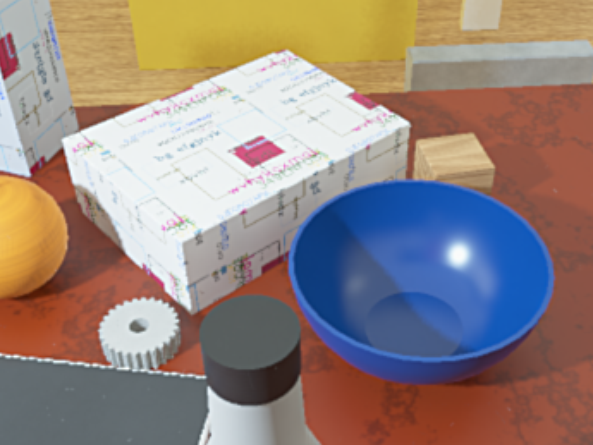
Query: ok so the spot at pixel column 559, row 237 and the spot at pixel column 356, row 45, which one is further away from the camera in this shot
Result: spot at pixel column 356, row 45
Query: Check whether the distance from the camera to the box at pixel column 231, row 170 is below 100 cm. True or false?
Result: true
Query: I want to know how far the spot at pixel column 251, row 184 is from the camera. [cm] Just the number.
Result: 57.4
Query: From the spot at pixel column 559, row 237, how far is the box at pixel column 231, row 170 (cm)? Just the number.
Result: 25.3
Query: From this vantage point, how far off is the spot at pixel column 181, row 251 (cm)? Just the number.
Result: 53.7
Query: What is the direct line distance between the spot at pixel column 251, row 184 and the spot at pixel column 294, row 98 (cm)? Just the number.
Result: 11.2
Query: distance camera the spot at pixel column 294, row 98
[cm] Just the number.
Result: 65.6
